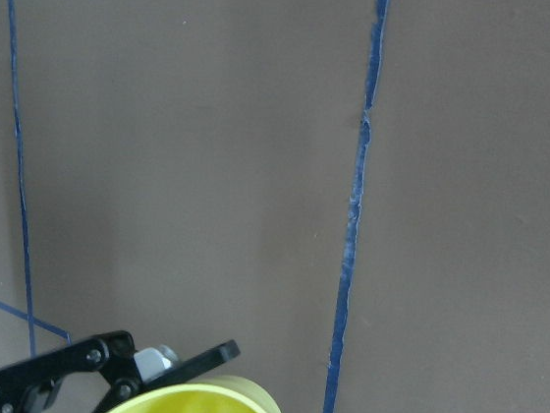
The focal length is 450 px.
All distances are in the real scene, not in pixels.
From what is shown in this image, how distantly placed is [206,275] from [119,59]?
21.7cm

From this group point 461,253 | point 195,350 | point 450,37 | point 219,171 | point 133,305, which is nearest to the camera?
point 450,37

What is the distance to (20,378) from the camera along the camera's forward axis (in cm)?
21.8

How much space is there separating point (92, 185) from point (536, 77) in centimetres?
40.0

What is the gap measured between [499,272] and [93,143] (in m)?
0.38

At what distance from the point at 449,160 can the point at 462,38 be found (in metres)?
0.08

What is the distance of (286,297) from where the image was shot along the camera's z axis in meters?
0.38

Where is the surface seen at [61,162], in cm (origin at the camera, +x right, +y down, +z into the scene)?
(-23.1, -4.7, 48.5)

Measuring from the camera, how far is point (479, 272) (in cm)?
31.0

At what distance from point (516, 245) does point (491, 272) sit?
0.02 meters

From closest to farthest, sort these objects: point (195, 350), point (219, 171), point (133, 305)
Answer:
point (219, 171) → point (195, 350) → point (133, 305)

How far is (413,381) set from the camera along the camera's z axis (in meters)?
0.35

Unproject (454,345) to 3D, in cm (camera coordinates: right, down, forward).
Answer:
(12.8, 9.9, 32.7)

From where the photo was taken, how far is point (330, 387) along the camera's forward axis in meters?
0.38

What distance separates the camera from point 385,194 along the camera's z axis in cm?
33.0

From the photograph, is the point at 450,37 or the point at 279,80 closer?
the point at 450,37

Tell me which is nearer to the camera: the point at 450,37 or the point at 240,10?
the point at 450,37

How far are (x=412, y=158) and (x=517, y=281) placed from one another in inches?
4.14

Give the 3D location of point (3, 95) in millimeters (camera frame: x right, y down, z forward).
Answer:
(-309, -126, 508)

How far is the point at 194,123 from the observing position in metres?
0.39

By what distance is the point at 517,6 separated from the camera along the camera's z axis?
273 mm

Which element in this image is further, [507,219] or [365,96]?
[365,96]

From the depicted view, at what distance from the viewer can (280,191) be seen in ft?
1.21
